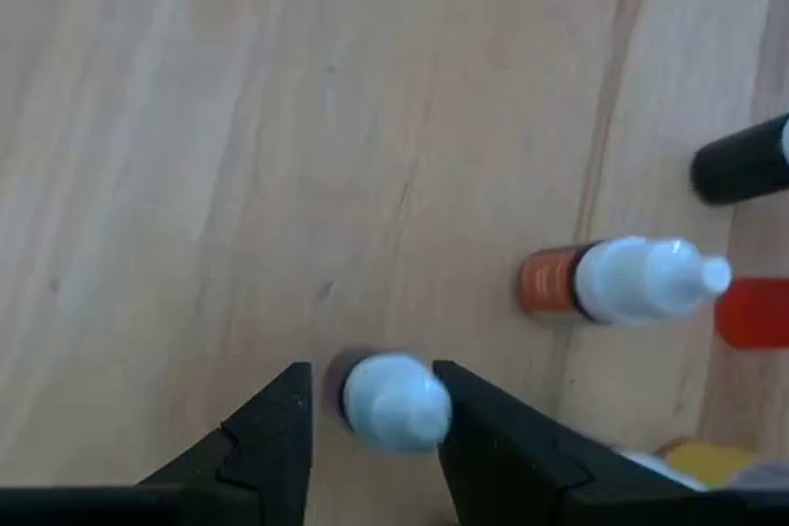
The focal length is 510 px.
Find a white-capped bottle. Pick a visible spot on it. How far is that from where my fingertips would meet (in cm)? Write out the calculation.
Where the fingertips would meet: at (368, 379), depth ≈ 11.0 cm
White-capped bottle: at (395, 402), depth ≈ 8.8 cm
Ahead = object depth − fingertip depth = 8.8 − 11.0 = -2.2 cm
Right of the fingertips ≈ 0.3 cm
Down from the fingertips ≈ 0.0 cm
Straight-line distance = √(ahead² + right² + down²) = √((-2.2)² + 0.3² + 0.0²) = 2.2 cm
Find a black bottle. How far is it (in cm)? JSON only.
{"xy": [759, 155], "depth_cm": 12.4}
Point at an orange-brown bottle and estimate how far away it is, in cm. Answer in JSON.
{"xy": [617, 280], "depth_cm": 10.0}
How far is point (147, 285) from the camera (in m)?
0.118
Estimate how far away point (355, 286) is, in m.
0.126
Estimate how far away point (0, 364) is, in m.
0.112
